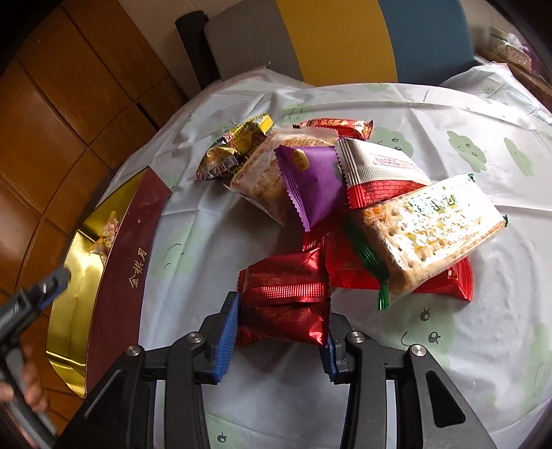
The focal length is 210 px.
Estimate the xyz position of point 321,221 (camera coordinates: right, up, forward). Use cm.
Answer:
(2.7, 1.1, 11.9)

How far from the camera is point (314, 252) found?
0.10 meters

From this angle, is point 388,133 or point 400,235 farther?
point 388,133

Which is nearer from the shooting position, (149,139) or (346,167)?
(346,167)

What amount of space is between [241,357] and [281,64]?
3.035ft

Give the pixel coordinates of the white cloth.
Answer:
(460, 351)

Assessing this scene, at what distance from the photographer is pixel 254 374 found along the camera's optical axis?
0.358 feet

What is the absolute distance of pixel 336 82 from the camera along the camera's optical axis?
2.049 feet

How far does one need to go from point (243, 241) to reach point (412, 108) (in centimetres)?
25.7

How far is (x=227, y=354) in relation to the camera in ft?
0.26

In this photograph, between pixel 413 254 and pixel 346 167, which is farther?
pixel 346 167

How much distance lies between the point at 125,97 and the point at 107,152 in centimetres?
34.2

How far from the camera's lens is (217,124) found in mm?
324

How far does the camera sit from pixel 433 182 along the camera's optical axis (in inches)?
5.22

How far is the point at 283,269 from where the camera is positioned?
0.10m

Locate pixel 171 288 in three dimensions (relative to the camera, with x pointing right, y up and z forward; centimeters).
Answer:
(-9.2, -4.3, 17.2)

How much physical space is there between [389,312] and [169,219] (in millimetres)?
231

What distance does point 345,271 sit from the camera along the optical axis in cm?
11.1
